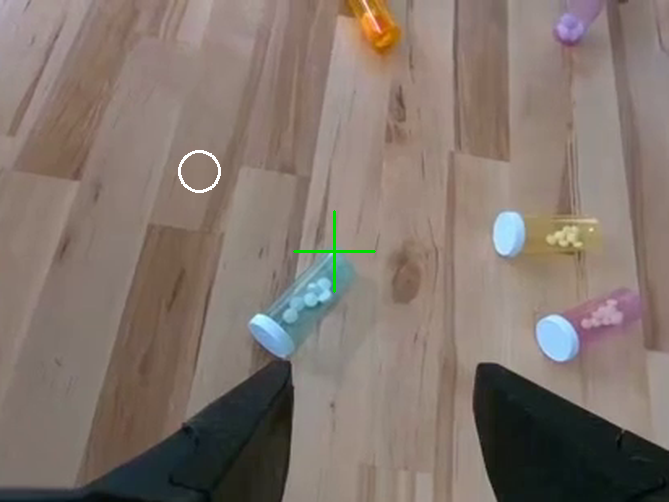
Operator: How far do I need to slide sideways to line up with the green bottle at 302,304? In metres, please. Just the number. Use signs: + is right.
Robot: -0.034
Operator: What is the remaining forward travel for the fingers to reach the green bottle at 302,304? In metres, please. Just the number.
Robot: 0.167
